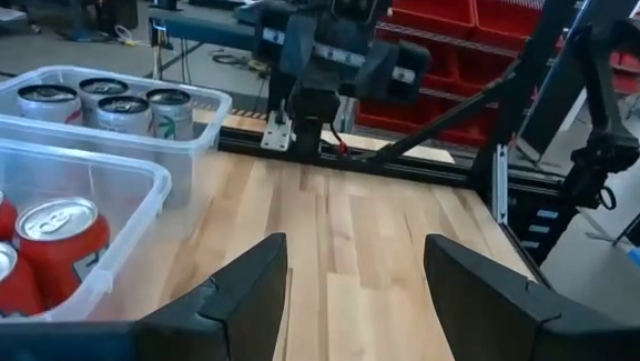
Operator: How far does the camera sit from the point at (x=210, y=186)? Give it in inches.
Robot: Somewhere near 22.6 in.
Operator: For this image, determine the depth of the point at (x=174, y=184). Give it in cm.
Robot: Roughly 40.9 cm.
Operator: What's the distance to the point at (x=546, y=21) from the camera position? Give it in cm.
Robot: Approximately 57.1 cm.
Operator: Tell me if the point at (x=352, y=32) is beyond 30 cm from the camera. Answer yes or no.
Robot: yes
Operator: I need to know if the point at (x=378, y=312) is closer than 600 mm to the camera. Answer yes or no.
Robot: yes
